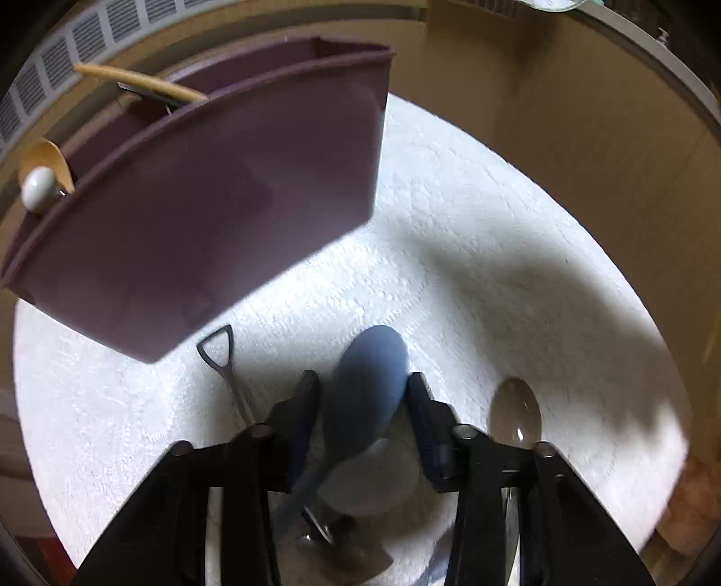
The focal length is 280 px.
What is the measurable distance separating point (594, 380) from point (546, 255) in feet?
0.304

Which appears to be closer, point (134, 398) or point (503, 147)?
point (134, 398)

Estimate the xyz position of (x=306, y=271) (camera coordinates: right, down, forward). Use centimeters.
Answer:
(-3.1, -1.9, 15.3)

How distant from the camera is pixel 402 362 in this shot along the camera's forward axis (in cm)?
12.2

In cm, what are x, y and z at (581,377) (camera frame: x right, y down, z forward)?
(13.4, 4.4, 12.5)

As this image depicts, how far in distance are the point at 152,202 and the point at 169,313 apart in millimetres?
63

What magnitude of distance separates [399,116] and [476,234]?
0.165 m

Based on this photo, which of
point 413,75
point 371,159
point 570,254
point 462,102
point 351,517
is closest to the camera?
point 351,517

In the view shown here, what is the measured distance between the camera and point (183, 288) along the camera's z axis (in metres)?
0.108

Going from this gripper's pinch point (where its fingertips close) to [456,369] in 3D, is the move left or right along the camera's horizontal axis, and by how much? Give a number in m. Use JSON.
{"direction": "right", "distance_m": 0.047}

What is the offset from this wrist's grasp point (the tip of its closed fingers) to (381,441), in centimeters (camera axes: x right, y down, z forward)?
(0.9, 2.7, -1.5)

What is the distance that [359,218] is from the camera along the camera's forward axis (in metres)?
0.161

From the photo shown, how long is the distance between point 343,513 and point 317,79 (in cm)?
17.5

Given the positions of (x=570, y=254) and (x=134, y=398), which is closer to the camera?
(x=134, y=398)

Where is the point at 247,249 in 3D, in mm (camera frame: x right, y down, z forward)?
(-53, -26, 120)

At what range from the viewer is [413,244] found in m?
0.162

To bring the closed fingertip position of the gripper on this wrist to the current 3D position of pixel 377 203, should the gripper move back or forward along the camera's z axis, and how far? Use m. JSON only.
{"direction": "forward", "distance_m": 0.046}

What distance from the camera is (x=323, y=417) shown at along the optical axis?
119 millimetres

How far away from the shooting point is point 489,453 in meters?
0.065

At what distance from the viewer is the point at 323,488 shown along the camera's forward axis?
0.104 meters

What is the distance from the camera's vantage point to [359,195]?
0.144 m

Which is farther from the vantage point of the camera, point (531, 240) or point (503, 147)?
point (503, 147)

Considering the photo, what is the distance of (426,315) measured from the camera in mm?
142

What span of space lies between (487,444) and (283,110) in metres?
0.126

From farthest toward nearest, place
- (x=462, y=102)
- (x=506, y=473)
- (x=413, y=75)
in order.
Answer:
(x=462, y=102), (x=413, y=75), (x=506, y=473)

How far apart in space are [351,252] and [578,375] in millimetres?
158

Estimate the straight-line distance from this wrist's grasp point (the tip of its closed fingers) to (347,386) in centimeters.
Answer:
1.3
